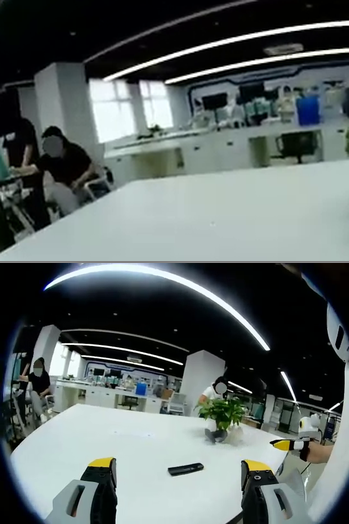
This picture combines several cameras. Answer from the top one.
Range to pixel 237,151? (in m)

2.71

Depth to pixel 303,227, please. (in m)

0.52

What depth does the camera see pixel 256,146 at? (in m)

2.95

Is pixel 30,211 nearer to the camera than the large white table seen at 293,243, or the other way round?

large white table seen at 293,243

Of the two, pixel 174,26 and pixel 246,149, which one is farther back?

pixel 174,26

